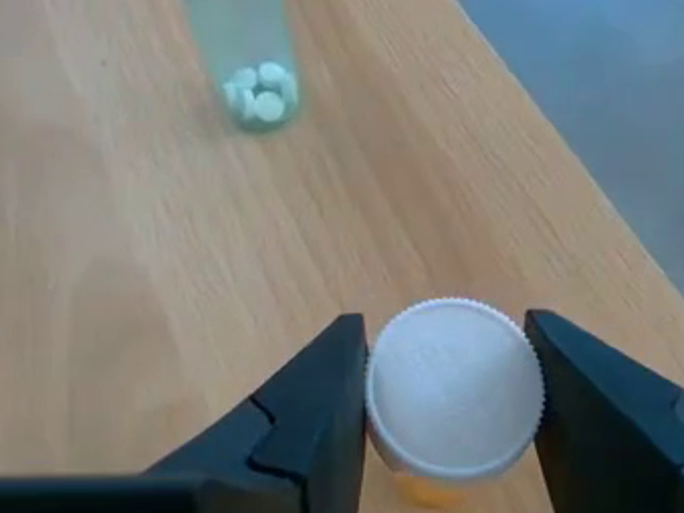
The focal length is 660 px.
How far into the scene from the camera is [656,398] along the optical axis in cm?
7.2

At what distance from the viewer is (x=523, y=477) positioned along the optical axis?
5.82 inches

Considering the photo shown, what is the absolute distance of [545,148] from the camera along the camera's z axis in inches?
7.01

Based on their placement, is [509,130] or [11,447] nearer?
[11,447]

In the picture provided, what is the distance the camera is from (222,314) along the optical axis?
0.545 ft

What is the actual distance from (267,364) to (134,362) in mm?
32

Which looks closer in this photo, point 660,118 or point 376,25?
point 376,25

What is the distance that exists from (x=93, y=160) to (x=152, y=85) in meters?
0.028

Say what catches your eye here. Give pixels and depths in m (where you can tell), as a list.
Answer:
- orange bottle [426,483]
- pale green bottle [226,3]: 0.138 m

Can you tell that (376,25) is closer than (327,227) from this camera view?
No

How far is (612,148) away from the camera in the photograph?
131.2 centimetres

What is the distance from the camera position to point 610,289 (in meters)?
0.162

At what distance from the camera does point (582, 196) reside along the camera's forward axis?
0.563ft

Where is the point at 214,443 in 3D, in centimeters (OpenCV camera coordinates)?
(-1.2, 1.8, 6.6)

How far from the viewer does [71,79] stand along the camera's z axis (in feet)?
0.642

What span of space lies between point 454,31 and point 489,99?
27mm

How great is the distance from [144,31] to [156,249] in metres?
0.073

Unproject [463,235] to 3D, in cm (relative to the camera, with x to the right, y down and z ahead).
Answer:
(3.2, -0.6, 17.0)
